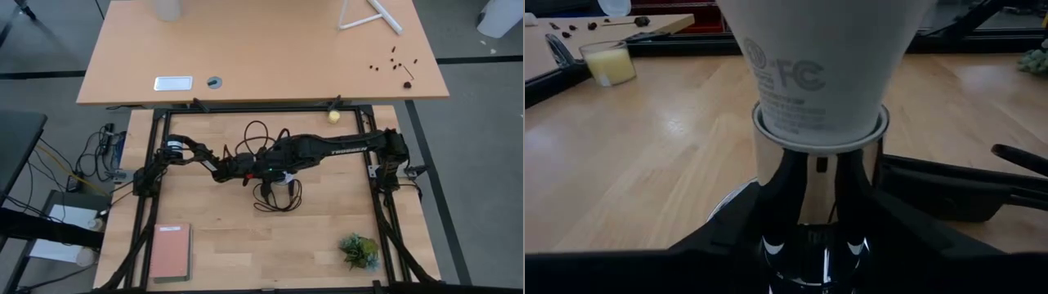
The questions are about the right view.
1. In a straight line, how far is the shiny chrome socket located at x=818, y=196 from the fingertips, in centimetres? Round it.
The shiny chrome socket located at x=818, y=196 sits 3 centimetres from the gripper's fingertips.
